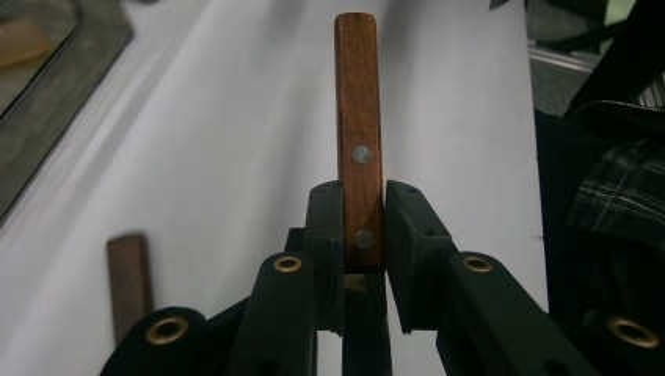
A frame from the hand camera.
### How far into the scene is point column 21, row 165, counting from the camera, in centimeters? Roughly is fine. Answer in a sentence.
Point column 21, row 165 has a depth from the camera of 16 cm.

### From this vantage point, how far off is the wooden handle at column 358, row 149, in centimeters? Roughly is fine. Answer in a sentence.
Relative to the camera, the wooden handle at column 358, row 149 sits at a depth of 10 cm.

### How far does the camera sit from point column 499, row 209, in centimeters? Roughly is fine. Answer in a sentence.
Measured from the camera, point column 499, row 209 is 19 cm away.

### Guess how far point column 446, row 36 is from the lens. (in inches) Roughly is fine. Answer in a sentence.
Point column 446, row 36 lies at roughly 9 in from the camera.

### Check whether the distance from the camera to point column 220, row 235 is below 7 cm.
no

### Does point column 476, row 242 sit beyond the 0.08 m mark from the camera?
yes

